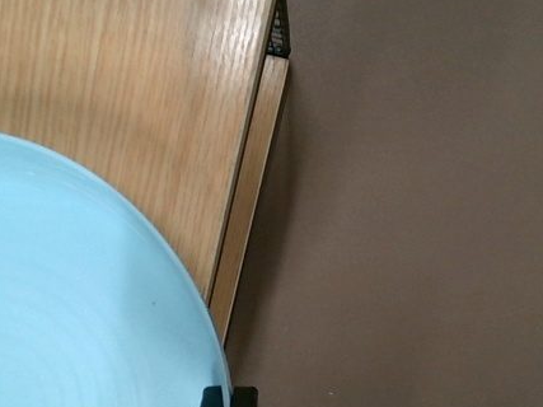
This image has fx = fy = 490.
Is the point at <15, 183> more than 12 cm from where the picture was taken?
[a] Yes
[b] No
[a] Yes
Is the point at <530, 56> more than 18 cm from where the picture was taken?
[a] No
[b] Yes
[b] Yes
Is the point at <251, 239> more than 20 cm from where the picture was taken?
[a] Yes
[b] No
[a] Yes
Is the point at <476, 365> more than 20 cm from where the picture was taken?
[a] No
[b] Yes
[b] Yes
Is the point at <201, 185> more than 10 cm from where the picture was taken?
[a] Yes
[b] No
[a] Yes
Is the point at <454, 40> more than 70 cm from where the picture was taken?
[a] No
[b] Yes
[a] No
